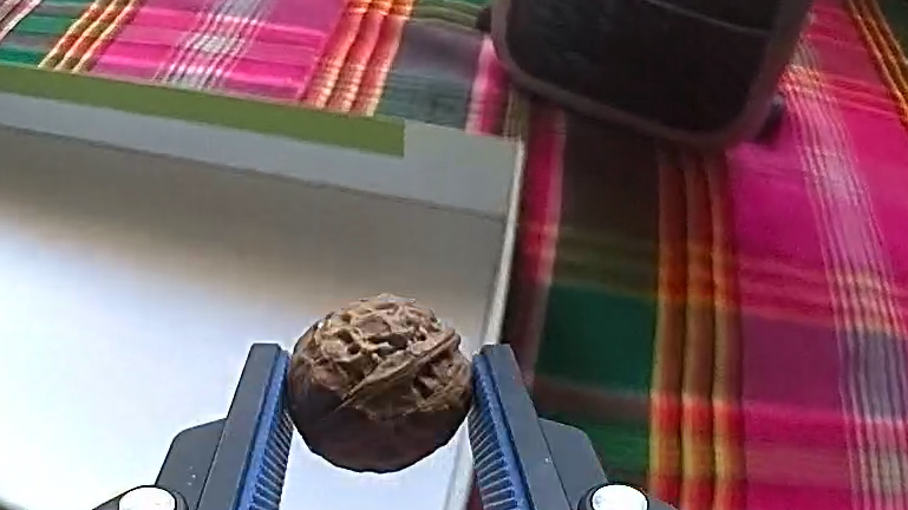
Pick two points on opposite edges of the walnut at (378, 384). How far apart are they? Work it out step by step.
Real size ≈ 2.8 cm
Endpoints: (340, 308), (416, 460)
Size in the image = sqrt((416 - 340)^2 + (460 - 308)^2) = 170 px
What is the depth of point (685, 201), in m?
0.251
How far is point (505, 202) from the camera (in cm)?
23.5
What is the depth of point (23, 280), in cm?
22.5
